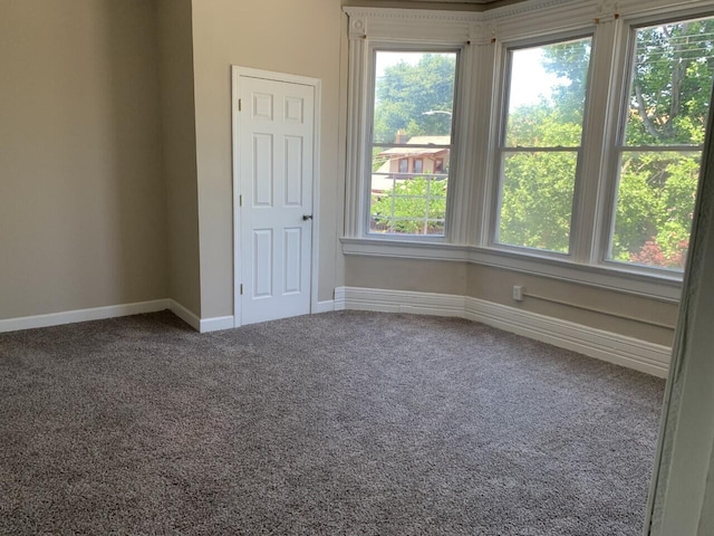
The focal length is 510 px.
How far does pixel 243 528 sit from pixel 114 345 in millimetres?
2315

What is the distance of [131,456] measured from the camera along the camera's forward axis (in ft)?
7.55

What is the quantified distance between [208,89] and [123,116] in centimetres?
93

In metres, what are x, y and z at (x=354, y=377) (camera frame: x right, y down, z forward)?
(-0.02, 0.70, 3.25)

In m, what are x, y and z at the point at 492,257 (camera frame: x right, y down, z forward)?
(1.18, -0.09, 4.41)

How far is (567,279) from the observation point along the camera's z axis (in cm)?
393

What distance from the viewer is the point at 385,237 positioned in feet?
15.5

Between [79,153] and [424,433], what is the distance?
11.3 feet

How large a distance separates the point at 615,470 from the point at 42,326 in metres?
4.11

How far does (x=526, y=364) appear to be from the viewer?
11.8 feet

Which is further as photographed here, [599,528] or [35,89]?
[35,89]

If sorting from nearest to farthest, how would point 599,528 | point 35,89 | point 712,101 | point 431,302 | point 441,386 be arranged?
1. point 712,101
2. point 599,528
3. point 441,386
4. point 35,89
5. point 431,302

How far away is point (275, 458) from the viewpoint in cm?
232

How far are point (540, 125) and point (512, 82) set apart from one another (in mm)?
468

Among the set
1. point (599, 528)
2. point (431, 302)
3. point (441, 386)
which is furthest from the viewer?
point (431, 302)

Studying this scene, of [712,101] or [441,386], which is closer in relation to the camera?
[712,101]

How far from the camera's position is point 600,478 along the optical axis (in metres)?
2.25

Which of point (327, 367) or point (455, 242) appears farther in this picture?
point (455, 242)

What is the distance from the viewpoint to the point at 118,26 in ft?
13.4

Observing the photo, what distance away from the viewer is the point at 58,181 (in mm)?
4008

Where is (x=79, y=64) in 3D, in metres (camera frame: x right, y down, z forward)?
(-2.16, -1.58, 3.96)

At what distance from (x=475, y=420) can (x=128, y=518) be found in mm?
1720

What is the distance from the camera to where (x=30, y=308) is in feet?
13.2
